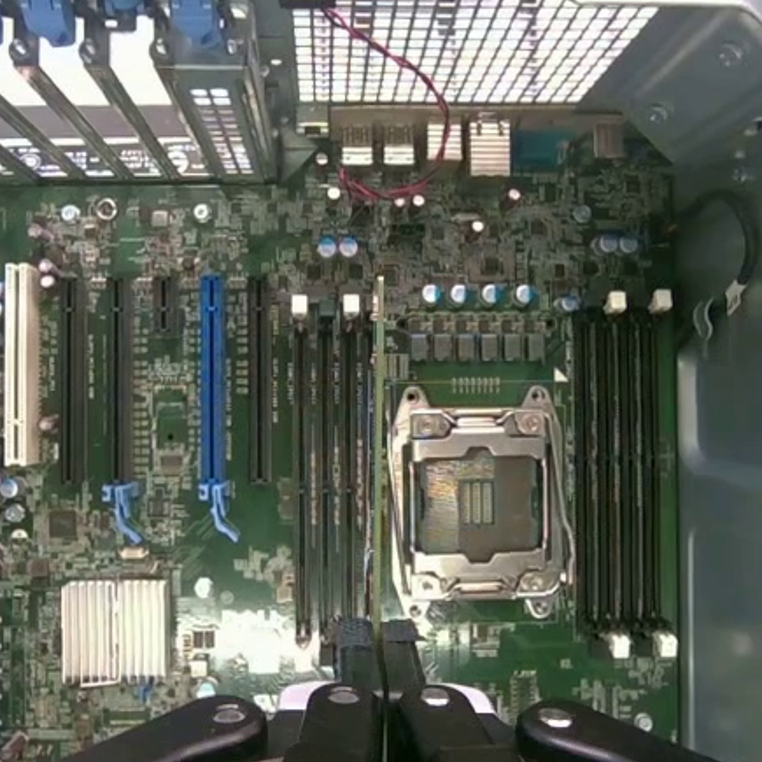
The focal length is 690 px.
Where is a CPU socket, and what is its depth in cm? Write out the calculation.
Location: (479, 512)
Opposite edges: (480, 409), (480, 598)
Size in the image = 598 - 409 = 189 px
Real size: about 8.3 cm
Distance = focal length * real size / size in the image = 690 * 8.3 / 189 = 30.3 cm
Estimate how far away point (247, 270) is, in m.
0.309
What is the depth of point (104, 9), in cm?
19.6
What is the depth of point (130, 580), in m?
0.303
